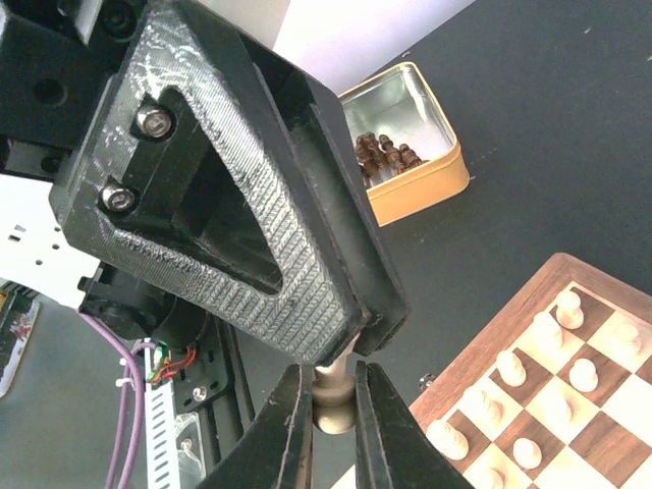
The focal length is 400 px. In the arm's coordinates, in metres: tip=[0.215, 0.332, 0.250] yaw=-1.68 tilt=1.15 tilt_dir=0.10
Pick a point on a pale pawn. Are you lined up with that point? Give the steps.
Pale pawn: pixel (568, 313)
Going straight down, the gripper lands at: (333, 384)
Offset right in the picture ≈ 0.081 m
Offset up in the picture ≈ 0.090 m
Picture right, in the arm's axes = (cos(yaw), sin(yaw)) = (cos(-1.68), sin(-1.68)) = (-0.109, -0.994)
Picture up, in the arm's axes = (-sin(yaw), cos(yaw)) = (0.994, -0.109)
Move = offset right * picture right + offset up * picture up = 0.081 * (-0.109, -0.994) + 0.090 * (0.994, -0.109) = (0.081, -0.090) m
New position = tip + move = (0.215, 0.332) + (0.081, -0.090) = (0.296, 0.242) m
Distance to move = sqrt(0.081^2 + (-0.090)^2) = 0.121 m
Lined up (within 0.02 m)? 0.121 >= 0.02, so no
